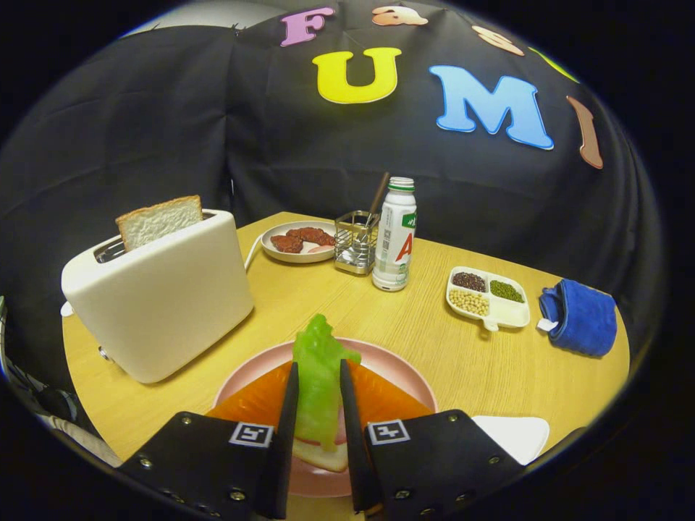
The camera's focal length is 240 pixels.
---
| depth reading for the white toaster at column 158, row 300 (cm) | 18.3 |
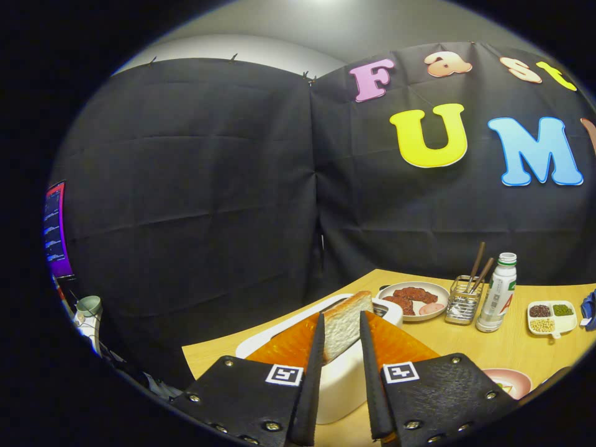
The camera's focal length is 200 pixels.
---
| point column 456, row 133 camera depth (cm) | 50.8 |
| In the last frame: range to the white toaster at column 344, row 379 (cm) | 12.8 |
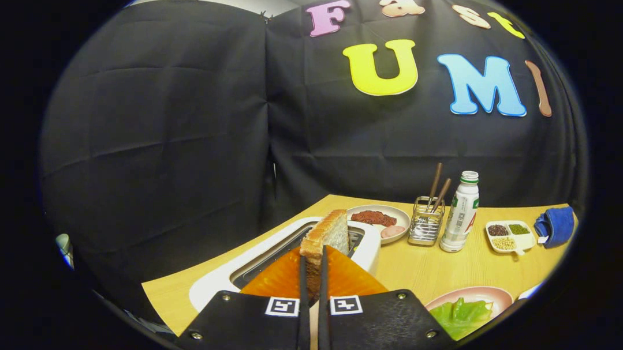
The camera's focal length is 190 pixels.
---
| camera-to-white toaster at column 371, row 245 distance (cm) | 17.9 |
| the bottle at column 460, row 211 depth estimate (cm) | 28.2 |
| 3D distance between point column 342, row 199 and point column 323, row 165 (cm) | 22.7 |
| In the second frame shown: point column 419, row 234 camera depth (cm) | 68.3 |
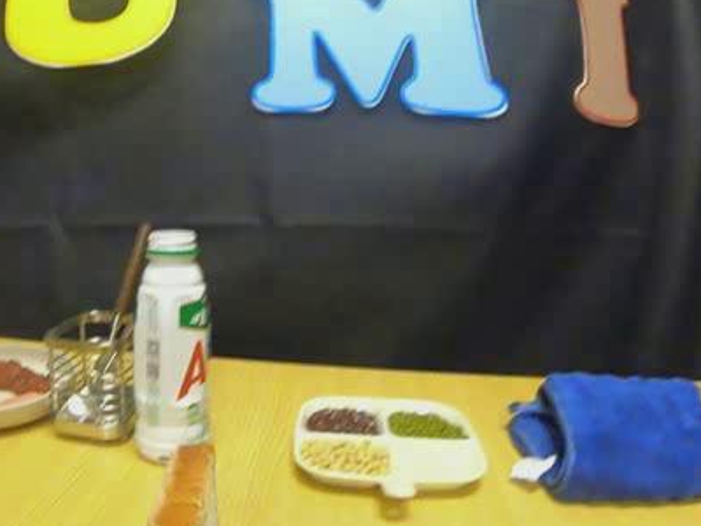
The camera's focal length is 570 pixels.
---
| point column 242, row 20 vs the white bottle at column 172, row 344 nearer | white bottle at column 172, row 344 |
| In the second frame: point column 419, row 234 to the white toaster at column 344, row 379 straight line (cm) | 71.3 |
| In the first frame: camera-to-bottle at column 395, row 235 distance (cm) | 35.2 |
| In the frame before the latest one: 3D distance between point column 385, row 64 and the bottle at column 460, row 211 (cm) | 69.3 |
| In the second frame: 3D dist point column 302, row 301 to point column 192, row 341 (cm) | 65.0 |
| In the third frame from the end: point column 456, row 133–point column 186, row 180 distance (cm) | 104.6 |
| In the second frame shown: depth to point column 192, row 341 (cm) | 65.7 |
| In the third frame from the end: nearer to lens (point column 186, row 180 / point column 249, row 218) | point column 186, row 180 |
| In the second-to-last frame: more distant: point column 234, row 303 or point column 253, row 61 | point column 253, row 61 |
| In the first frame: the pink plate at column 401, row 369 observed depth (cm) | 22.7 |
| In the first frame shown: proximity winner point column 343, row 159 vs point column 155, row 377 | point column 155, row 377 |
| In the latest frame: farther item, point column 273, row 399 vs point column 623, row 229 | point column 623, row 229 |
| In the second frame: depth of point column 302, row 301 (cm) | 103.4 |
